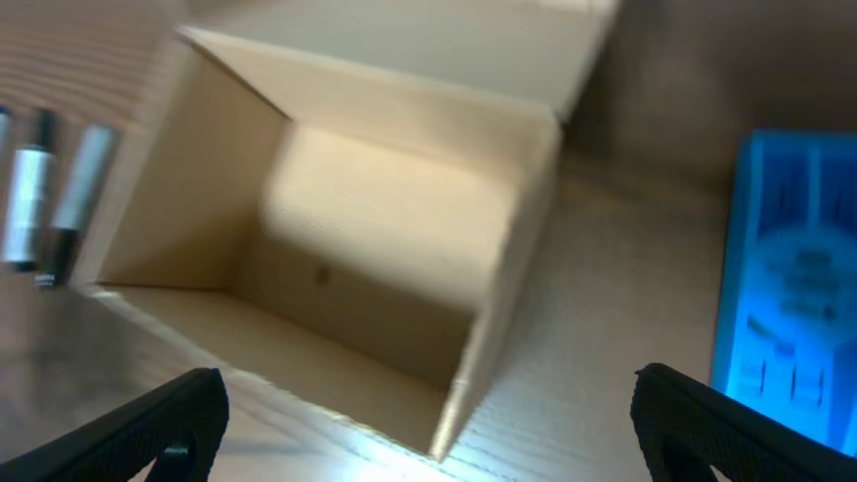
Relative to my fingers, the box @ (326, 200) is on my left.
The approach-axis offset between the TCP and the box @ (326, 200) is 204 mm.
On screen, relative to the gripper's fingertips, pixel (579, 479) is lower.
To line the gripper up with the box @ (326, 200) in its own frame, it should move 68 mm to the left and 26 mm down.
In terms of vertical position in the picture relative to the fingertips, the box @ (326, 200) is further up.
